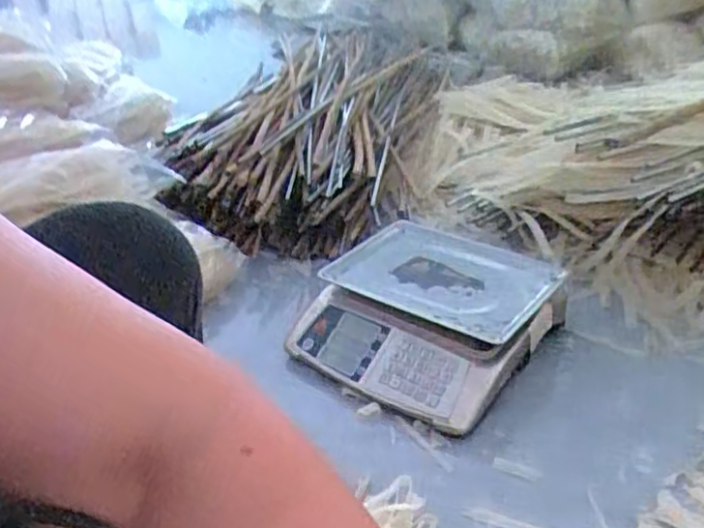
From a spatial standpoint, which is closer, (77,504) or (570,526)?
(77,504)

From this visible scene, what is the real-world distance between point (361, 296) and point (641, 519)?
1.635ft

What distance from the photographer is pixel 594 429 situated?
3.249 feet

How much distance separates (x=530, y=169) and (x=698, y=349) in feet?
1.49

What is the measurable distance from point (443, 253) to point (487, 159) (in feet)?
1.52

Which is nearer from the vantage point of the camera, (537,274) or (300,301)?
(537,274)

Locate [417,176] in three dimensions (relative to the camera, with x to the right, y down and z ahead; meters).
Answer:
(0.154, -0.207, 1.644)

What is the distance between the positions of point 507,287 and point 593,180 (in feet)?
0.89

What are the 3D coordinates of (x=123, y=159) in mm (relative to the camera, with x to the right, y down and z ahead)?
(-464, -213, 1413)

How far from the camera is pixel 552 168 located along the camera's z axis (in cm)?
129.8

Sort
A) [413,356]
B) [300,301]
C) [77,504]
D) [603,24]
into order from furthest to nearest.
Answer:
[603,24]
[300,301]
[413,356]
[77,504]

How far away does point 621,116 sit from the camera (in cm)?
125.7

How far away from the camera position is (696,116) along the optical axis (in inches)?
43.62

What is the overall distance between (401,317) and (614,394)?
346 millimetres

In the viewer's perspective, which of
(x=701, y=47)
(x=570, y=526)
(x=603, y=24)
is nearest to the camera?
(x=570, y=526)

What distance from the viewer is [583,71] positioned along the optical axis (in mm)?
2053

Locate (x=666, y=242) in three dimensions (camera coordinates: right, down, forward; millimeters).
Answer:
(535, -37, 1182)

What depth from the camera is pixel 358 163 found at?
1.59 metres

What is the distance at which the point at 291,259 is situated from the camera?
1.42 m

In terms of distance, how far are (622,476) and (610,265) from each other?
0.47 meters

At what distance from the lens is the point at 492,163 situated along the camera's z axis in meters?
1.54

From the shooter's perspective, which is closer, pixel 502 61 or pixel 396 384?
pixel 396 384

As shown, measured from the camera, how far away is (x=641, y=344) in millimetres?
1137
